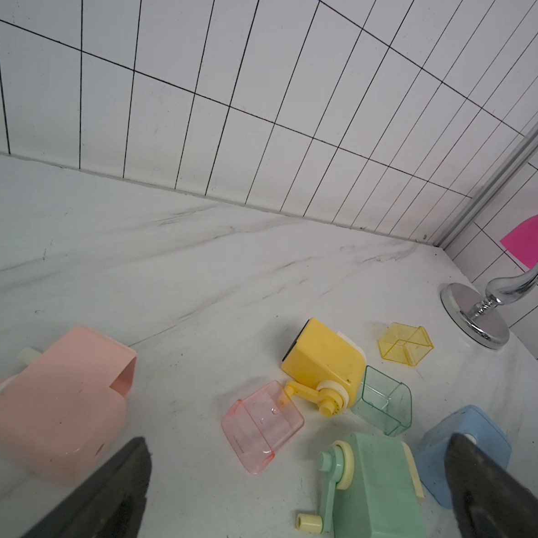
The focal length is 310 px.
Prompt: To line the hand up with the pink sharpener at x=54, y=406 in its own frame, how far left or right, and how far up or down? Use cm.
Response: 14.0 cm to the left, 6.3 cm down

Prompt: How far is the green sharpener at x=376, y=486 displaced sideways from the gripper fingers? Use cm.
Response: 7.2 cm to the right

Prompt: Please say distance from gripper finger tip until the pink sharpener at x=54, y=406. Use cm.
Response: 16.9 cm

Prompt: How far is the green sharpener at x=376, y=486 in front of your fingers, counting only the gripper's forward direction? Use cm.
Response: 8.3 cm

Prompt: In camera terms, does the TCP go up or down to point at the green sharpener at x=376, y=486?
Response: down

